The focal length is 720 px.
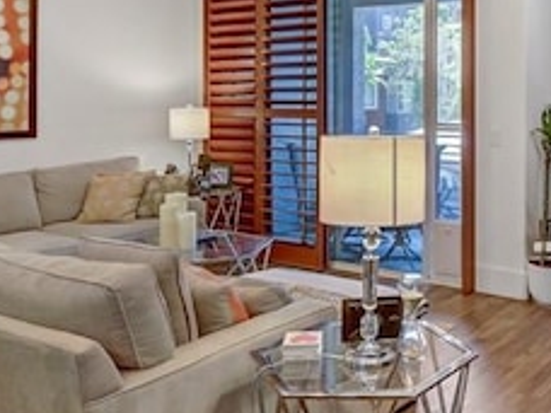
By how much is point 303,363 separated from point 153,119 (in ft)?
14.9

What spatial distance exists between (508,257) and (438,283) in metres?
0.61

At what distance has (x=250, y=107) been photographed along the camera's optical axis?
6354mm

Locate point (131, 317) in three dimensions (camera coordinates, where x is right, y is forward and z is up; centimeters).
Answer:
(-37, 226, -30)

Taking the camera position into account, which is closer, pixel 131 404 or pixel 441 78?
pixel 131 404

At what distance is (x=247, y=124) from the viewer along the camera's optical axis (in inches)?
252

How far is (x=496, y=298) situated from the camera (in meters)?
4.92

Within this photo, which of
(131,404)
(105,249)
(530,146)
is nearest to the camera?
(131,404)

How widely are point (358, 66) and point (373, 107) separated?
0.35 m

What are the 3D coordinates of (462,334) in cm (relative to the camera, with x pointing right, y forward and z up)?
(111, 425, -75)

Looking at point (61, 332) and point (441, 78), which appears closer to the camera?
point (61, 332)

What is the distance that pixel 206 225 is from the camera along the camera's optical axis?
6.12 meters

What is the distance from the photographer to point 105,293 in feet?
7.39

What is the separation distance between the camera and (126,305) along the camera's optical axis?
225 centimetres

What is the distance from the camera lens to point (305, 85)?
5837 millimetres

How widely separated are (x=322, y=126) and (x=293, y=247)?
1054 mm

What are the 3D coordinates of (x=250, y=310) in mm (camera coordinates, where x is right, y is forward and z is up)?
(-66, 2821, -367)

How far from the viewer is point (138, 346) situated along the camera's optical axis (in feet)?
7.46

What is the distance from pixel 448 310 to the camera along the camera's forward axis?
185 inches

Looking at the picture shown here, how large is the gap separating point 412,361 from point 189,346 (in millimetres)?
694

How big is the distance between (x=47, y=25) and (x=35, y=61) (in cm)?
30

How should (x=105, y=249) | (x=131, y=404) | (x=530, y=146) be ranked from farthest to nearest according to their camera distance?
(x=530, y=146) → (x=105, y=249) → (x=131, y=404)
